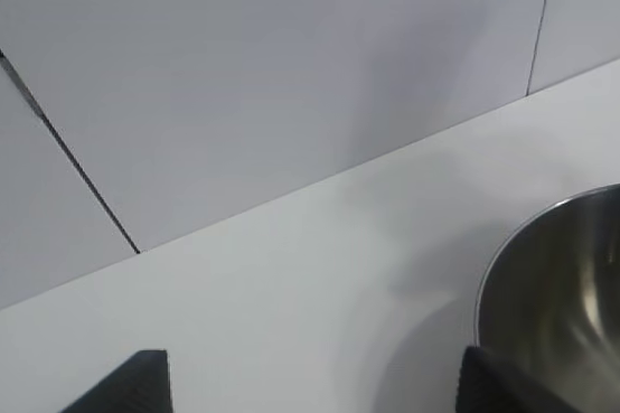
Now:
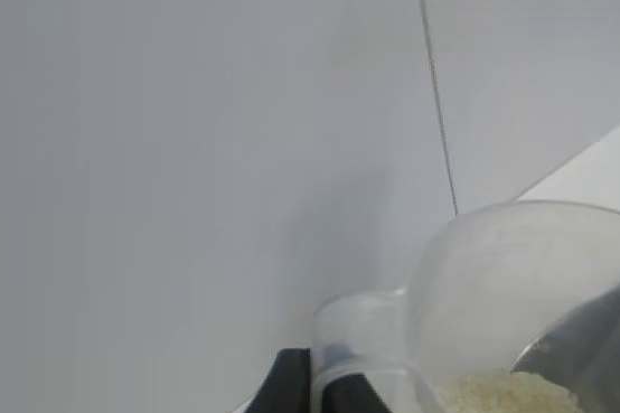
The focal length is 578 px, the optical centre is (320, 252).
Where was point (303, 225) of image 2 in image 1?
[367, 66]
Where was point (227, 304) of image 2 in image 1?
[286, 123]
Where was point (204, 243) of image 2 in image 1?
[279, 66]
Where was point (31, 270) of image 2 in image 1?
[138, 62]
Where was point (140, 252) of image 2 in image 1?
[225, 64]
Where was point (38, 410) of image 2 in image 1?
[123, 175]
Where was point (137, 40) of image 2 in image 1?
out of view
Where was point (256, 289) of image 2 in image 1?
[313, 114]
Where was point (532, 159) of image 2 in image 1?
[594, 42]
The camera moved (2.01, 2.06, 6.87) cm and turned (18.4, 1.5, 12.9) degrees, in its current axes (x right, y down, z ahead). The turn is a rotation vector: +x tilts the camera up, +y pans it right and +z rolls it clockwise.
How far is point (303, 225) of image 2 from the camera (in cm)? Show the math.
In image 1: (367, 66)
Lens distortion: small
Without the rotation = (367, 66) rotated by (-18.4, -1.5, -12.9) degrees = (330, 253)
Shift in y = 253 - 225 = 28 px
Pixels from centre = 253 - 252 = 1 px
Depth = (focal length * move down - pixels from centre * move ahead) / shift = (578 * 2.06 - 1 * 6.87) / 28 = (1190.68 - 6.87) / 28 = 1183.81 / 28 = 42.3 cm
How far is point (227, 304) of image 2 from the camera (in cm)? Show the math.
In image 1: (286, 123)
Lens distortion: small
Without the rotation = (286, 123) rotated by (-18.4, -1.5, -12.9) degrees = (265, 322)
Shift in x = 265 - 227 = 38 px
Pixels from centre = 265 - 320 = -55 px
Depth = (focal length * move right - pixels from centre * move ahead) / shift = (578 * 2.01 - (-55) * 6.87) / 38 = (1161.78 - (-377.85)) / 38 = 1539.63 / 38 = 40.5 cm
